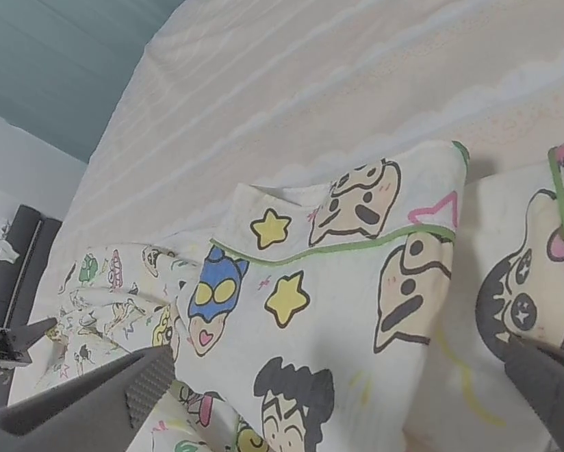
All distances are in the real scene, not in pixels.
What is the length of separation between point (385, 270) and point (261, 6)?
1.518 feet

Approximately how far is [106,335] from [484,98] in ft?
1.19

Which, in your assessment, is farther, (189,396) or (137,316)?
(137,316)

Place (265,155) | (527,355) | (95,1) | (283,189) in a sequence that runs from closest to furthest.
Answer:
(527,355) → (283,189) → (265,155) → (95,1)

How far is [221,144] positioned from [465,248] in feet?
0.87

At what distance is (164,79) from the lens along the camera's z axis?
689 millimetres

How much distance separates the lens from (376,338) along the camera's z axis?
10.1 centimetres

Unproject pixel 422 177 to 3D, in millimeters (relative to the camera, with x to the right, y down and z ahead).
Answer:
(50, -17, 118)

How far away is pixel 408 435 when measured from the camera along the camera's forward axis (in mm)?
87

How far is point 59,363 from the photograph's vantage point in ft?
1.44

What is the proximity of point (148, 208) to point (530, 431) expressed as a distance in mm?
411

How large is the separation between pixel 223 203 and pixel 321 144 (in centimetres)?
10.0

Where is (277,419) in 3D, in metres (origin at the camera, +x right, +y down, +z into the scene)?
(-0.003, 0.071, 0.125)

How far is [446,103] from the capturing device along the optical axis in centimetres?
15.4

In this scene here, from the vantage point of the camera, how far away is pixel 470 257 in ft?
0.34

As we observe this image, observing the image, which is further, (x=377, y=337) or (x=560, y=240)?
(x=377, y=337)

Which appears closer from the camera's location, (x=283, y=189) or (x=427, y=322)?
(x=427, y=322)

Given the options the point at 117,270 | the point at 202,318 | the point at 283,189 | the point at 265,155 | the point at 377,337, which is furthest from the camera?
the point at 117,270

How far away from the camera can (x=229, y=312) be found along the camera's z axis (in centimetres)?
17.9

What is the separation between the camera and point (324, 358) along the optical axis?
0.391 ft

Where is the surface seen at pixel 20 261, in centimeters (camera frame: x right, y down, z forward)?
(-154.8, 25.1, 188.3)

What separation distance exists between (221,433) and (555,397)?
157mm

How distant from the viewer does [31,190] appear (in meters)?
2.03
